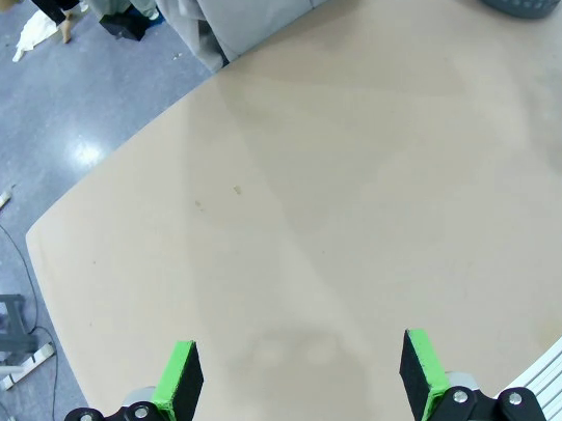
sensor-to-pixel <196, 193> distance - 19.6 inches
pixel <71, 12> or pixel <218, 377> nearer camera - Pixel <218, 377>
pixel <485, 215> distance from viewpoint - 16.2 inches
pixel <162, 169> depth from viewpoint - 20.5 inches
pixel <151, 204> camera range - 20.1 inches
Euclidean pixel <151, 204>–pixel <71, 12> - 90.1 inches
